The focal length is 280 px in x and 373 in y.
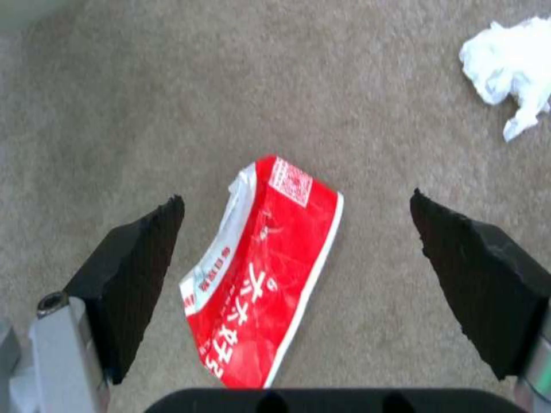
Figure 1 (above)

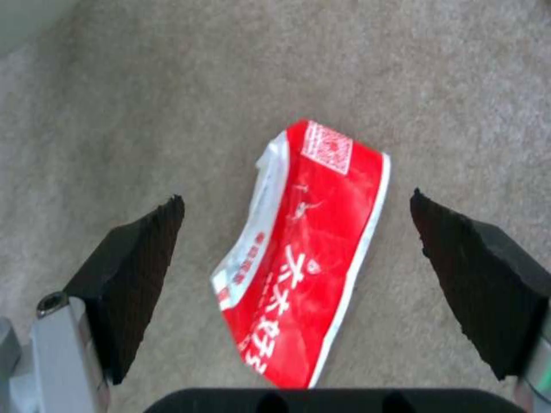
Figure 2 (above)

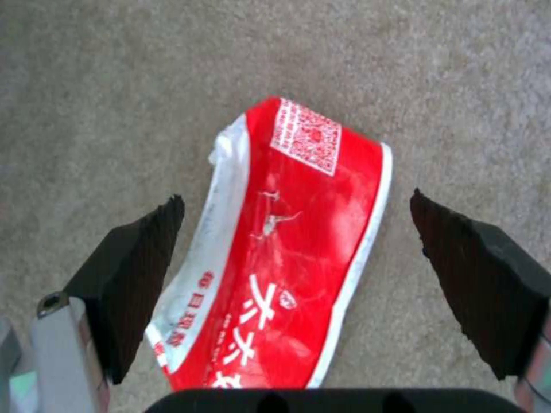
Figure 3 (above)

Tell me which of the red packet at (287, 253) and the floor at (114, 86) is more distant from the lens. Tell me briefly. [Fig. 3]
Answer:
The floor is further.
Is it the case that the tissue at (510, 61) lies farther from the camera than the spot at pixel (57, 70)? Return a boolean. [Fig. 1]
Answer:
false
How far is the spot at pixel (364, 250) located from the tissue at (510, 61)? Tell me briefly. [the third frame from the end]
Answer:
About 7.2 inches.
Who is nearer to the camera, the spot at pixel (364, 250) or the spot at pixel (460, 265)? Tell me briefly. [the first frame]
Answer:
Closer: the spot at pixel (460, 265)
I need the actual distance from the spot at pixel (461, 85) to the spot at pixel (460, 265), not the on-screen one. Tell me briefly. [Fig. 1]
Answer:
I get 9.8 inches.
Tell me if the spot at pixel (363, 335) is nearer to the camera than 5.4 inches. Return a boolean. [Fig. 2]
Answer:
false
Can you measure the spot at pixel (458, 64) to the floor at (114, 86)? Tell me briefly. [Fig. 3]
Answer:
I'd say 8.9 inches.
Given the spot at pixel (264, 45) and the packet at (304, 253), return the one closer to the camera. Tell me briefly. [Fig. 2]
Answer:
Pretty sure it's the packet at (304, 253).
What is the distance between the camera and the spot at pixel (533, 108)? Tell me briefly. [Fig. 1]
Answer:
It's roughly 10.0 inches from the lens.
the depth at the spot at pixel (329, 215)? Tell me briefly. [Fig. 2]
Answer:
The spot at pixel (329, 215) sits about 8.5 inches away.
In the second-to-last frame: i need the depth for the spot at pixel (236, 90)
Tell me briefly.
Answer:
About 10.3 inches.
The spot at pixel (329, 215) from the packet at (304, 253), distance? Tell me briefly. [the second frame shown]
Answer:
Just about 1.2 inches.
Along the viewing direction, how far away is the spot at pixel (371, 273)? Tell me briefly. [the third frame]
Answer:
About 6.9 inches from the camera.
